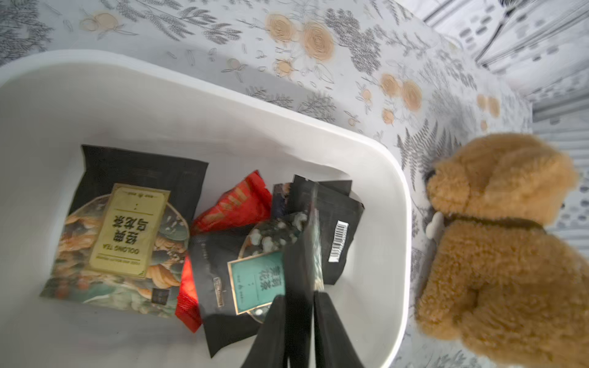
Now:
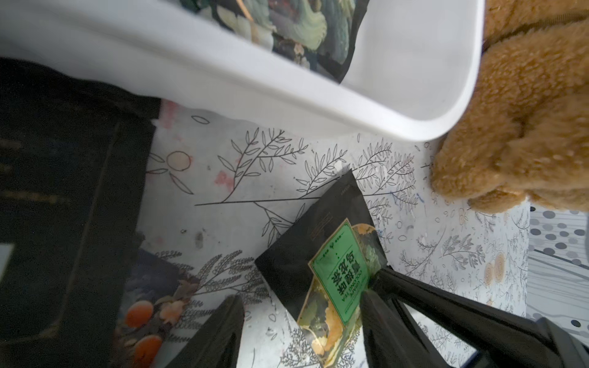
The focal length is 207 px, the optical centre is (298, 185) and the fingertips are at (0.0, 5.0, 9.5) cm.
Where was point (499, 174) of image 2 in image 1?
[458, 333]
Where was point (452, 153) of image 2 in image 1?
[427, 306]
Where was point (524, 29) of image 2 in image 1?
[475, 220]
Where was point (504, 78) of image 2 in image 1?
[462, 256]
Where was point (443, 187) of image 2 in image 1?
[423, 329]
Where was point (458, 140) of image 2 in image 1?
[431, 297]
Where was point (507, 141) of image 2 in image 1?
[462, 312]
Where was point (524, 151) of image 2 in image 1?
[468, 329]
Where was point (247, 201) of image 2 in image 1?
out of view
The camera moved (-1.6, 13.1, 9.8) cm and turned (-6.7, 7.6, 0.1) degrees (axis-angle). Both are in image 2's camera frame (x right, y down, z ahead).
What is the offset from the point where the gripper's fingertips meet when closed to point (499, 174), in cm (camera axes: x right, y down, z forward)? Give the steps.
Same point in image 1: (458, 333)
Lens distortion: small, but non-square pixels can throw off triangulation
Depth by eye ≈ 15.9 cm
Right of the camera = (x - centre x) * depth / focal length = (499 - 298) * 15.9 / 207 = 15.4 cm
Down from the camera = (y - centre y) * depth / focal length = (174 - 185) * 15.9 / 207 = -0.8 cm
Offset = (right, down, depth) - fingertips = (15.4, -0.8, 15.9) - (0.0, 5.0, 9.5) = (15.4, -5.8, 6.4) cm
Between the fingers? no
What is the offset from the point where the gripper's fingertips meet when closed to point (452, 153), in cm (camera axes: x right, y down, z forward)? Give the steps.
Same point in image 1: (427, 306)
Lens distortion: small, but non-square pixels can throw off triangulation
Depth by eye ≈ 18.3 cm
Right of the camera = (x - centre x) * depth / focal length = (452 - 298) * 18.3 / 207 = 13.6 cm
Down from the camera = (y - centre y) * depth / focal length = (153 - 185) * 18.3 / 207 = -2.8 cm
Offset = (right, down, depth) - fingertips = (13.6, -2.8, 18.3) - (0.0, 5.0, 9.5) = (13.6, -7.8, 8.8) cm
Between the fingers? no
